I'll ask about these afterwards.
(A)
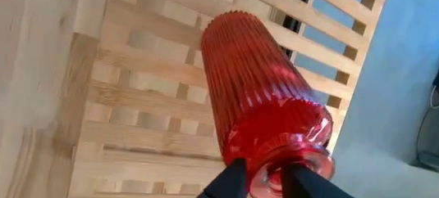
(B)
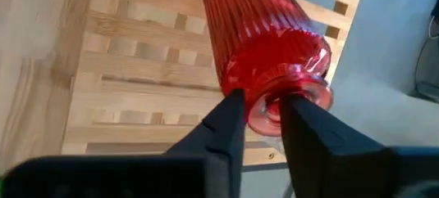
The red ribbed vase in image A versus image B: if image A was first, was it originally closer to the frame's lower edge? yes
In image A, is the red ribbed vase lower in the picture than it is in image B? yes
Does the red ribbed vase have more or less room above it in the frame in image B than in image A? less
